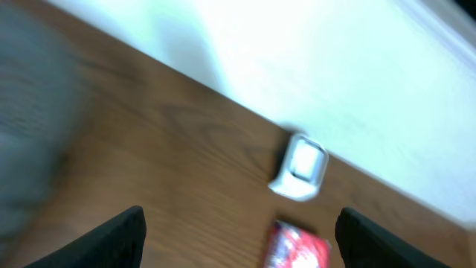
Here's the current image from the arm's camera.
From the current fingertip position, the packet at (298,249) is reached by moving 11.0 cm to the right, 31.8 cm down and 23.8 cm forward.
